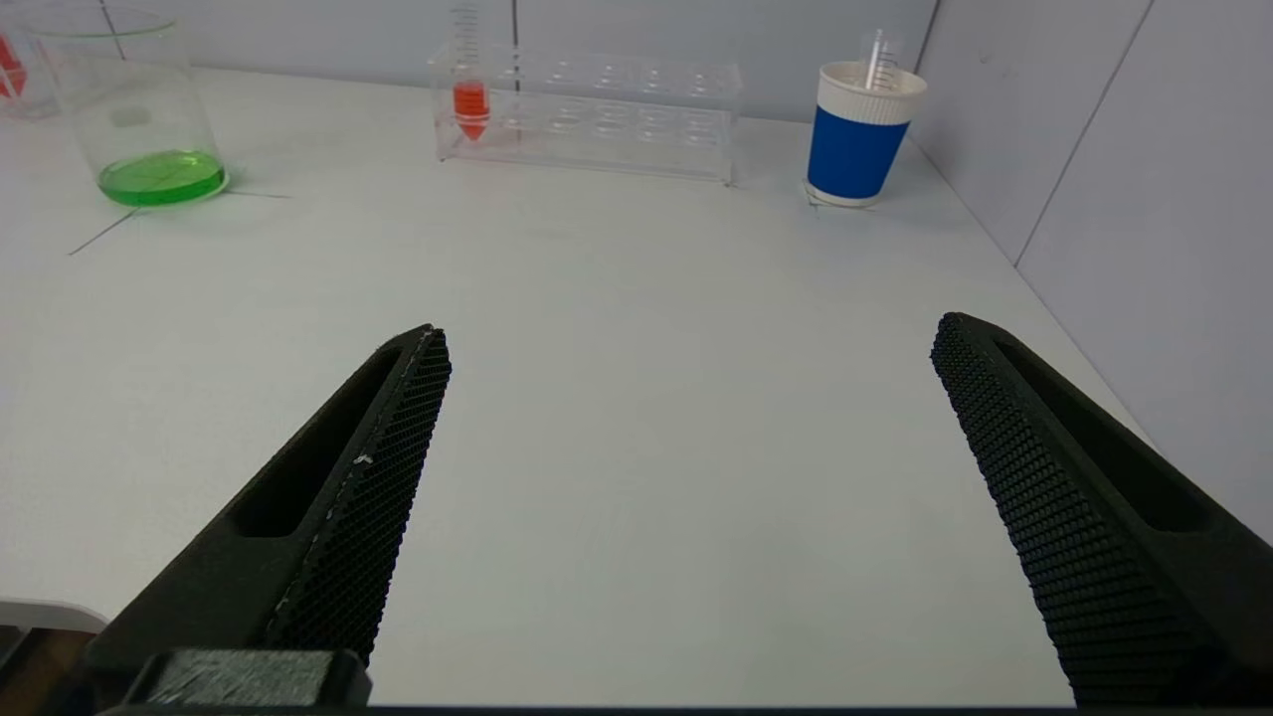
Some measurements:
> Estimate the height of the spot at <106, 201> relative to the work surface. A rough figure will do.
0cm
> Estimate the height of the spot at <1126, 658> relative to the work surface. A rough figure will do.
15cm
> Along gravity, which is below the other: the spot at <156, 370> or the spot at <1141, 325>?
the spot at <156, 370>
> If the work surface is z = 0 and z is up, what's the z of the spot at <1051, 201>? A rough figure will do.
5cm
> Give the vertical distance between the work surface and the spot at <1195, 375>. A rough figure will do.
4cm
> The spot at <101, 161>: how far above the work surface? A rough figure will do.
3cm
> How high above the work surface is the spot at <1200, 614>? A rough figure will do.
16cm
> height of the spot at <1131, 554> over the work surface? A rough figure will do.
16cm
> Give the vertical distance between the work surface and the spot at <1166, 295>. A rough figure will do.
6cm
